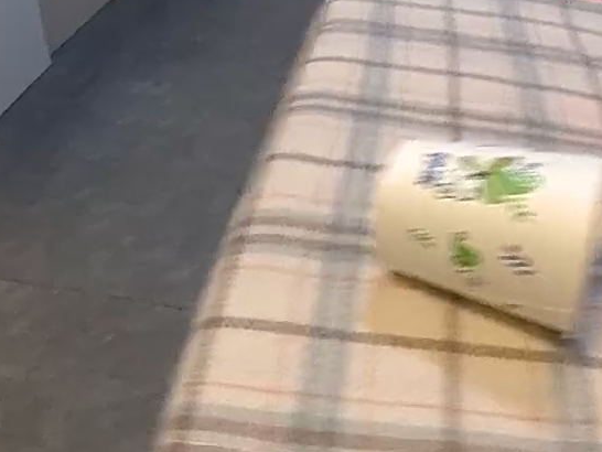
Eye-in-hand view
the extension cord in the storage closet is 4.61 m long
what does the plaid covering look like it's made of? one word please fabric
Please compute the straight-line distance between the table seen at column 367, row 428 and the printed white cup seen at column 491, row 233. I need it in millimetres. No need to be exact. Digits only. 80
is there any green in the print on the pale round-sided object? yes, there's some green
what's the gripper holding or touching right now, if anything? nothing that can be seen
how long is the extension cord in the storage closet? 4.61 m
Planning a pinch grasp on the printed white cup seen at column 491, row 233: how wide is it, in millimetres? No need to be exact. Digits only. 58
